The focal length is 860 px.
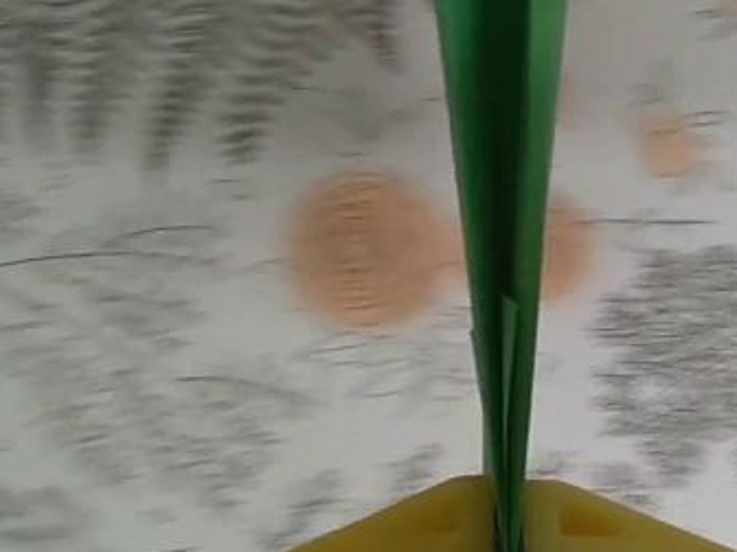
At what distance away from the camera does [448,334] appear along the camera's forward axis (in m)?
0.215

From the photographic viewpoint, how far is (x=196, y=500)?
228 mm

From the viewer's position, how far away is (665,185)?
0.204 meters

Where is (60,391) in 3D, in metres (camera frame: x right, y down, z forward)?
(-0.077, 0.029, 0.232)

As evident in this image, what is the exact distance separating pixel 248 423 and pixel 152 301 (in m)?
0.040

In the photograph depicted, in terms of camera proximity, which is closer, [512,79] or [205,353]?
[512,79]

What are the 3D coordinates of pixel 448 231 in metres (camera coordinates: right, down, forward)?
(0.020, -0.011, 0.214)

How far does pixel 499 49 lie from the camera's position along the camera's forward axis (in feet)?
0.252

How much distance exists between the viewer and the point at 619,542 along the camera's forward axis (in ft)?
0.243

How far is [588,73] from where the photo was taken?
206mm

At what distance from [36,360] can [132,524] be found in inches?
1.91

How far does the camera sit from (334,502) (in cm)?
22.2

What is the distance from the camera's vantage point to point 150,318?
228 mm

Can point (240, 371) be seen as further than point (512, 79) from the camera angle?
Yes

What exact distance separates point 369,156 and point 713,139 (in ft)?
0.284

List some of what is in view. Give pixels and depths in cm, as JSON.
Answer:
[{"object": "paper plane", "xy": [496, 53], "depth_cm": 7.7}]

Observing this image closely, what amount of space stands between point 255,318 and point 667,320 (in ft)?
0.339

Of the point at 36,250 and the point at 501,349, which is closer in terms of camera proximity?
the point at 501,349
